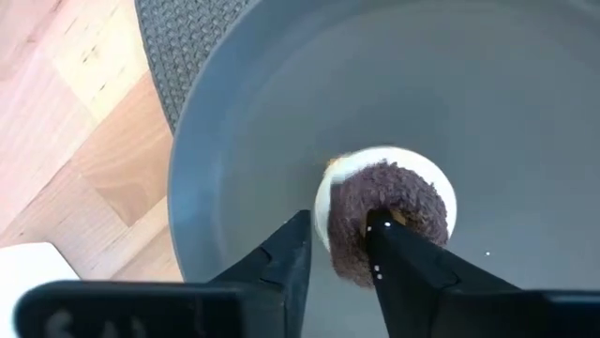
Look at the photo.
Query: Is the small brown-topped donut near (397, 186) rightward of where the gripper currently is? Reply YES or NO.
Result: YES
